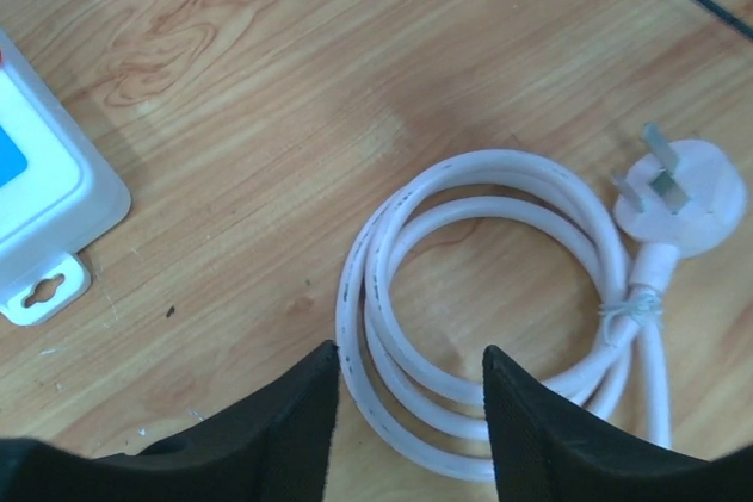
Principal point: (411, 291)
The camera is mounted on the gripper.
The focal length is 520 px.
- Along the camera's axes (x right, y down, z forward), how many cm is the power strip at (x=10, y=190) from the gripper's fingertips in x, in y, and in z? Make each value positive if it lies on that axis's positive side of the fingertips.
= [-11.1, -4.7, -0.8]
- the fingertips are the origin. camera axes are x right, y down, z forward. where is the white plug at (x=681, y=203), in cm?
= [8.2, -4.5, 0.5]
